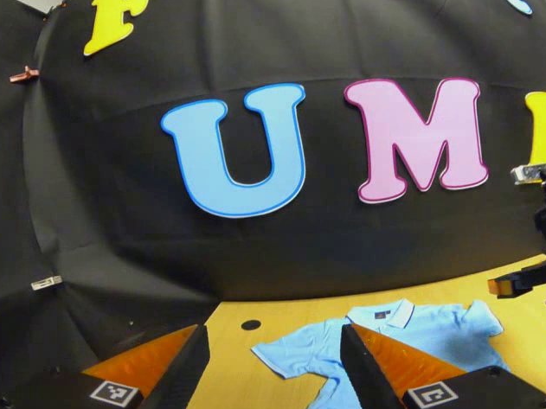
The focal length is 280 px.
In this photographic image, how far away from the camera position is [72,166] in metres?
0.62

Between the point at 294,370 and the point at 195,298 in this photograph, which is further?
the point at 195,298

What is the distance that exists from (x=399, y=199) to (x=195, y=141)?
49.8 cm

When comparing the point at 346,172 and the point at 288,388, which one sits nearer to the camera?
the point at 288,388

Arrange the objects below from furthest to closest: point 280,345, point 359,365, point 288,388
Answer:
point 280,345, point 288,388, point 359,365

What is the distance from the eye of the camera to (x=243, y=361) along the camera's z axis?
49.5 cm

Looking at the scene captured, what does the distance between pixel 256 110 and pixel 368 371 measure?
0.58 m

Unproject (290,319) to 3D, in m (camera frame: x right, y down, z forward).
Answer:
(0.042, 0.326, 0.635)

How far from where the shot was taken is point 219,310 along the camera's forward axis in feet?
2.35

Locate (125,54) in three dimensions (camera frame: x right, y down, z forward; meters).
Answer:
(-0.384, -0.439, 0.541)

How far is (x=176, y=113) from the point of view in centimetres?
58.3

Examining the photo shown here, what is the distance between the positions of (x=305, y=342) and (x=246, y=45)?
0.76 m

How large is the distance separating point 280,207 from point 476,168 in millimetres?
505

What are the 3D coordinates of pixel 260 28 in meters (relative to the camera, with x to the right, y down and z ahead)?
(-0.031, -0.452, 0.510)

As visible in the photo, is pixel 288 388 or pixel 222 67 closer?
pixel 288 388

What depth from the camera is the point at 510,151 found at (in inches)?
20.22

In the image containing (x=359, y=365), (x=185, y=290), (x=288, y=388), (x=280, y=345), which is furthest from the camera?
(x=185, y=290)

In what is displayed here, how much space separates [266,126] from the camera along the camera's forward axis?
0.58m

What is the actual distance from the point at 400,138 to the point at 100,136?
73.9 cm

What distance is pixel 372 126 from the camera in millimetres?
559

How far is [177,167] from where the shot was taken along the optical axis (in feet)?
2.03

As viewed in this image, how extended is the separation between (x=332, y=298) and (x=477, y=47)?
841 mm

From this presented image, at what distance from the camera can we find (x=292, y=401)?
35.9cm
